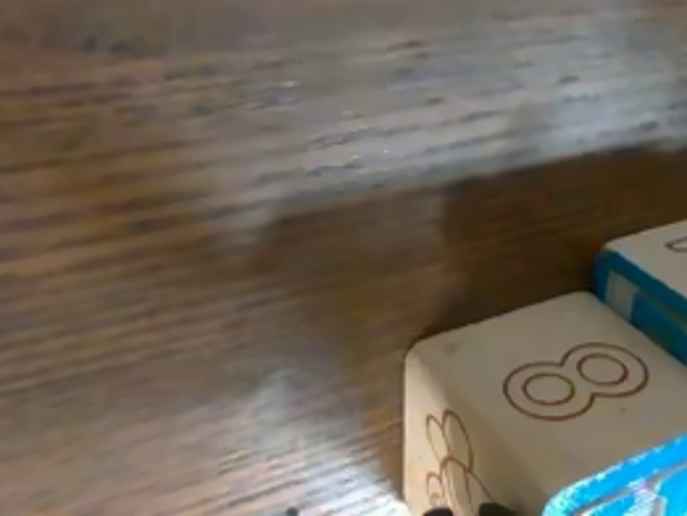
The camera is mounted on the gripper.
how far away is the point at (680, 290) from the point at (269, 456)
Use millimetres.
56 millimetres.
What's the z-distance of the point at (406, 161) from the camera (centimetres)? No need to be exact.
10 centimetres.
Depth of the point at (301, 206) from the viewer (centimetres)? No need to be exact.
10 centimetres.
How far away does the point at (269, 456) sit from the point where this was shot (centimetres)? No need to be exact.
11 centimetres.
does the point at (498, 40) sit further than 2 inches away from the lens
Yes.
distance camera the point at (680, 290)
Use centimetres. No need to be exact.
10 centimetres.
